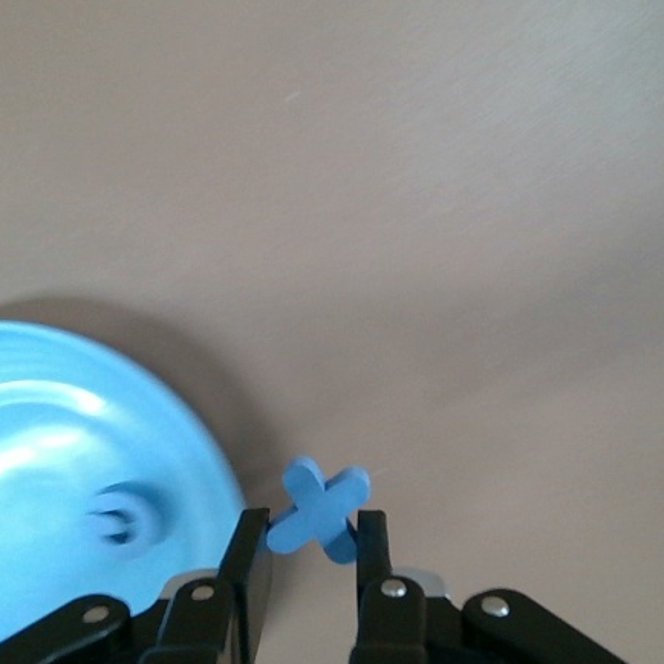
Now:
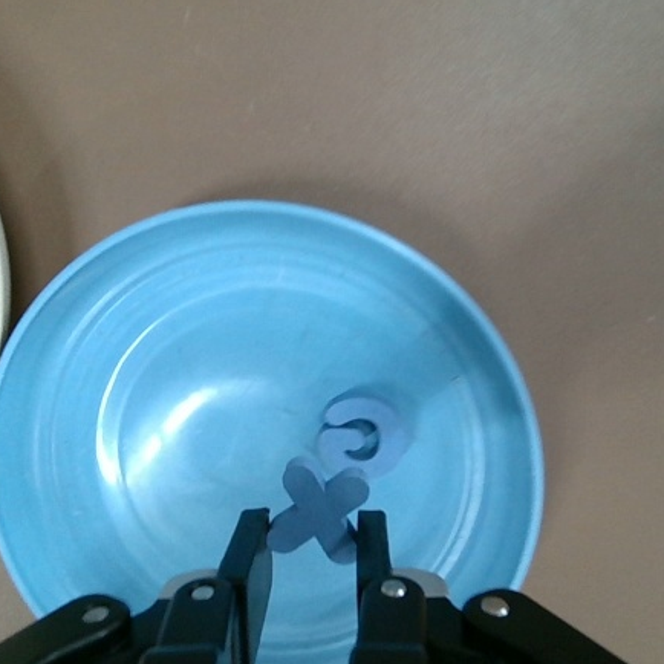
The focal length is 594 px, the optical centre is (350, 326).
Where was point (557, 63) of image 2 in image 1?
[326, 255]
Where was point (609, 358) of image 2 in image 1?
hidden
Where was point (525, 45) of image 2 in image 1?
[302, 234]
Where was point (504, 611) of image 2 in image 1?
on the gripper
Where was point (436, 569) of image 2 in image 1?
hidden
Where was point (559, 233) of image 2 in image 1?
[309, 392]
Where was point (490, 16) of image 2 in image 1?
[277, 205]
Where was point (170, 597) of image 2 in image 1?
on the gripper
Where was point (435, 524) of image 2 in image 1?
hidden
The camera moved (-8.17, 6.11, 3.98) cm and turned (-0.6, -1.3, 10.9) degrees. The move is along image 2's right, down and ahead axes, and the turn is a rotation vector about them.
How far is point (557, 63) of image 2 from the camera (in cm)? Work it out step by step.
Same point in image 1: (326, 255)
Lens distortion: small
Without the rotation = (326, 255) rotated by (0.6, 1.3, -10.9) degrees = (326, 253)
Parallax in x = 326 - 557 = -231 px
Pixels from centre = 326 - 350 = -24 px
Depth = (focal length * move right - pixels from centre * move ahead) / parallax = (594 * (-8.17) - (-24) * 3.98) / (-231) = (-4852.98 - (-95.52)) / (-231) = -4757.46 / (-231) = 20.6 cm
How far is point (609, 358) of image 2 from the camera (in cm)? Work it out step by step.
Same point in image 1: hidden, so can't triangulate
Estimated depth: about 22.0 cm
